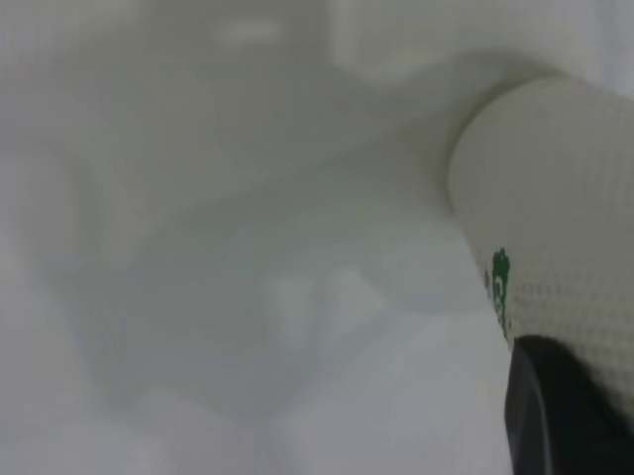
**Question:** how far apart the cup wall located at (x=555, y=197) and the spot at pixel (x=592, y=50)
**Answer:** Approximately 4.1 inches.

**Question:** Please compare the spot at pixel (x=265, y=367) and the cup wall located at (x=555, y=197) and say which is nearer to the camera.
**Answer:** The cup wall located at (x=555, y=197).

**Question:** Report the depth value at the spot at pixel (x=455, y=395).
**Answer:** Approximately 10.8 inches.

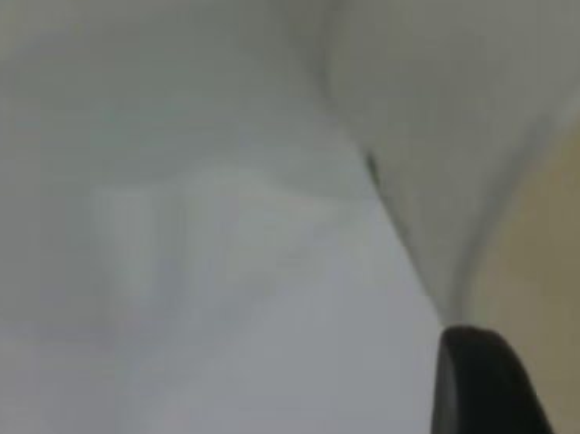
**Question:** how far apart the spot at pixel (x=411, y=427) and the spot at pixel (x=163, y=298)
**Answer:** Approximately 4.1 inches.

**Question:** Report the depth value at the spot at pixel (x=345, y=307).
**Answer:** Approximately 12.0 inches.

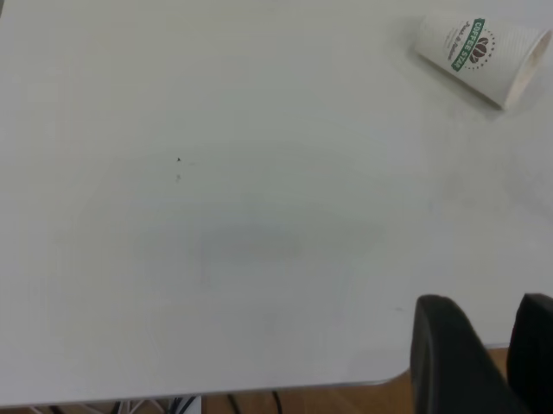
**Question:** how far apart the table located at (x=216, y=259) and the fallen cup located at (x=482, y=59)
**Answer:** Approximately 13.4 inches.

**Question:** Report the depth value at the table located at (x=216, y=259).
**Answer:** Approximately 20.4 inches.

